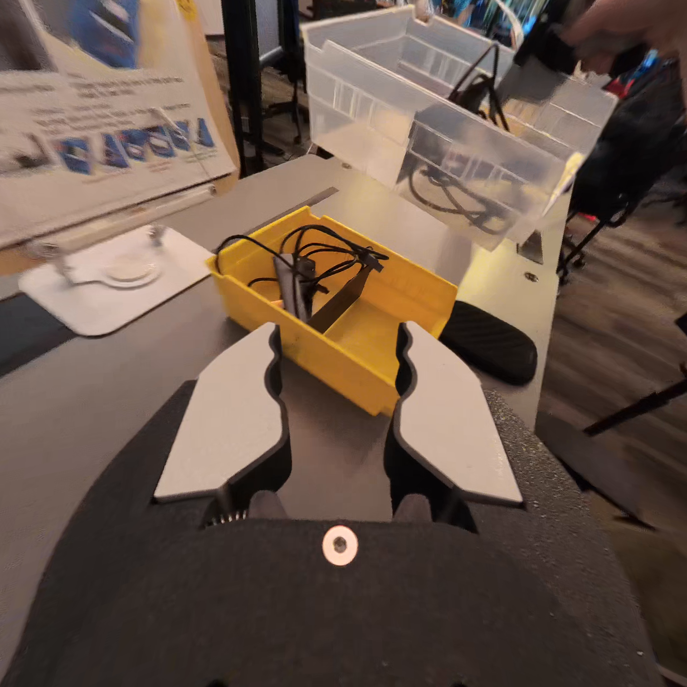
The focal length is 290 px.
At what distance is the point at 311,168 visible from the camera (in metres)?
0.794

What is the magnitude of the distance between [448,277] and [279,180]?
0.481m

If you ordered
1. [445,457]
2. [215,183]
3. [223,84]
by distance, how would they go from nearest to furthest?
[445,457], [215,183], [223,84]

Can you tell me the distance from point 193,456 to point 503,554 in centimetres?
6.6

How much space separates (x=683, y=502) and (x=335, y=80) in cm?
193.8

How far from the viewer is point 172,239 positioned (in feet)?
1.667

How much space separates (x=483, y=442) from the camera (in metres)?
0.073

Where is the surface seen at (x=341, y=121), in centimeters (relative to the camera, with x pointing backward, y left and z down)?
(-32.9, 0.2, -25.4)

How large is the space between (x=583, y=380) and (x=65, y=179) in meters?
1.998

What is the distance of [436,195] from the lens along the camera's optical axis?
31.9 cm

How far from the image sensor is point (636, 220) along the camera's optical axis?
3.074 metres

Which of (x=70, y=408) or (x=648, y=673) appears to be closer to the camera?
(x=648, y=673)

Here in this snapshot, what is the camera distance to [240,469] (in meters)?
0.065

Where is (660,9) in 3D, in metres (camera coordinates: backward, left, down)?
(-0.256, -0.282, -0.296)

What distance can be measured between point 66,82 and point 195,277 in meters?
0.244

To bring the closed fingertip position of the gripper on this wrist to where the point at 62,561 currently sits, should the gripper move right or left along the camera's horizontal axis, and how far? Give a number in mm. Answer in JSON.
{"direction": "left", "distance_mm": 48}

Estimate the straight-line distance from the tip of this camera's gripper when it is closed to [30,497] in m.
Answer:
0.348

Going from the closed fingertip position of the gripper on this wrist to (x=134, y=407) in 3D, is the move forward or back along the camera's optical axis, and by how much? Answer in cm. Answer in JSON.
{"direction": "forward", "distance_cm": 18.8}

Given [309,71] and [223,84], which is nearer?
[309,71]

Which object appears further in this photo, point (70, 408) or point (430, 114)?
point (70, 408)

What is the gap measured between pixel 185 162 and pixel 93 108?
3.57 inches

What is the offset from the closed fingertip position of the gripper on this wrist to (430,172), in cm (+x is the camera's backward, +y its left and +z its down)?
(-15.9, -9.3, -17.1)

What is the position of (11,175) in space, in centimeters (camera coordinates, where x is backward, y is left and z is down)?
(-24.8, 28.5, -14.4)

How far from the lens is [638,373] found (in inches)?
64.08

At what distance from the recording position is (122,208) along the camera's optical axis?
0.315 m

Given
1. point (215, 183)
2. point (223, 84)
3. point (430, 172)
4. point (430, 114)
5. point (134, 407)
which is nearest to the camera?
point (430, 114)

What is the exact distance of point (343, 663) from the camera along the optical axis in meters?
0.038
